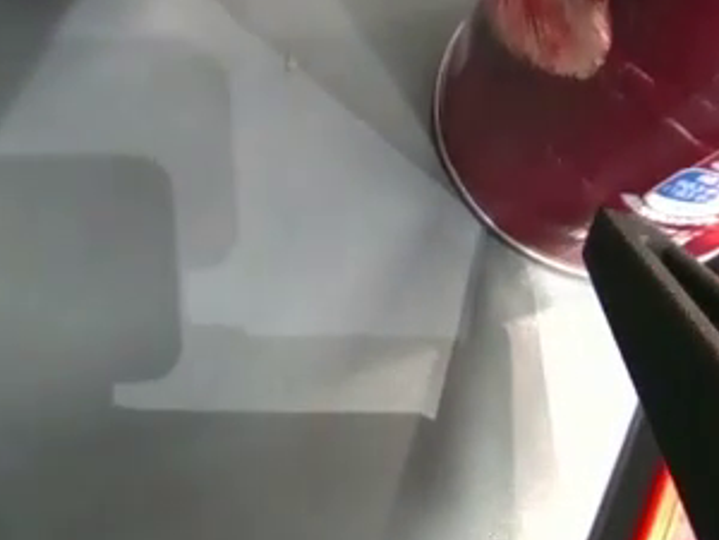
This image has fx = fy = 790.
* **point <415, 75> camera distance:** 16 centimeters
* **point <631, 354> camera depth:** 12 centimeters
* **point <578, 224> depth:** 14 centimeters
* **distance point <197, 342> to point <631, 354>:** 7 centimeters
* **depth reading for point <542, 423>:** 14 centimeters
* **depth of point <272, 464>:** 13 centimeters
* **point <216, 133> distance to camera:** 15 centimeters
